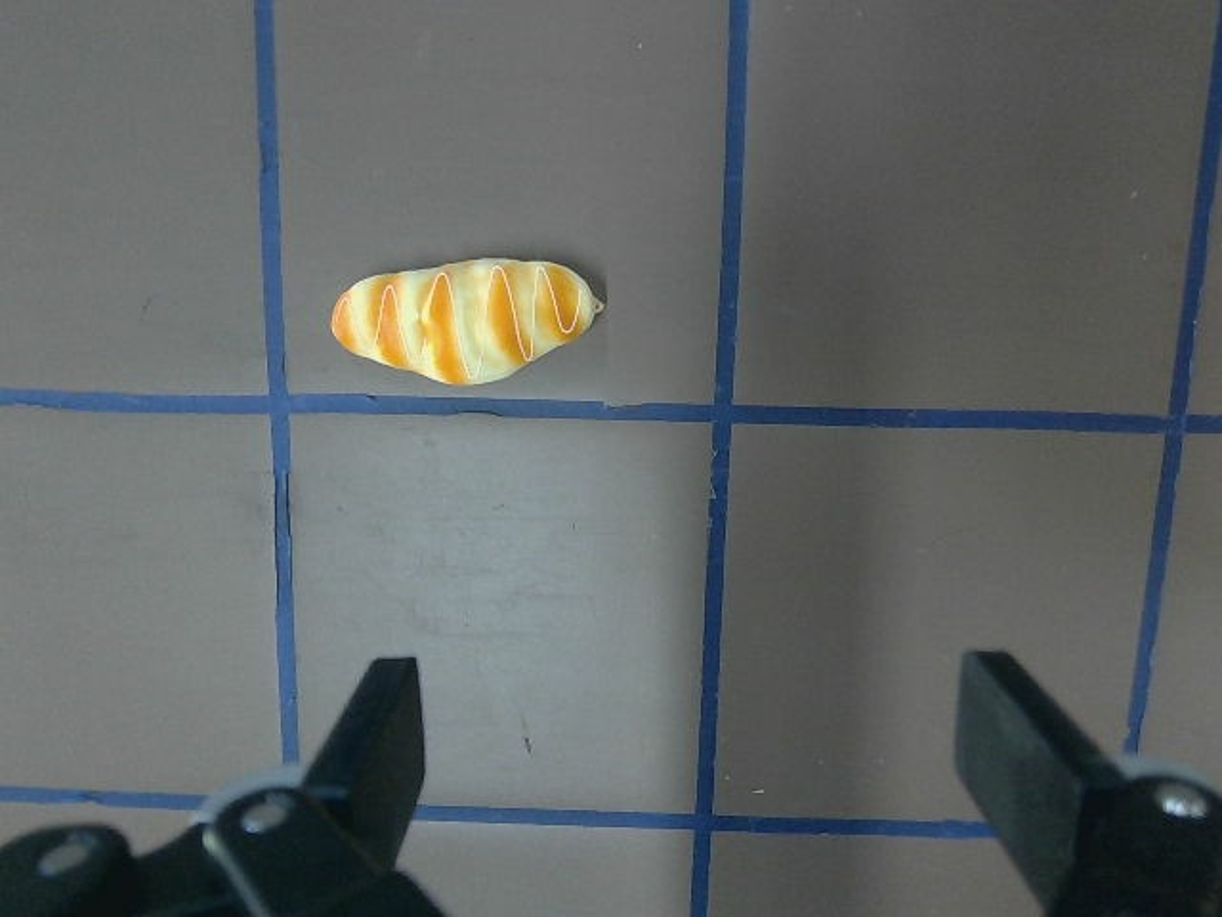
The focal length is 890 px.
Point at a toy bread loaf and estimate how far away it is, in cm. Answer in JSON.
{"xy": [464, 323], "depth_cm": 43.8}
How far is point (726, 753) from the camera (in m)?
0.51
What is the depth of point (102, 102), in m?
0.46
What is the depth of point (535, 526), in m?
0.49
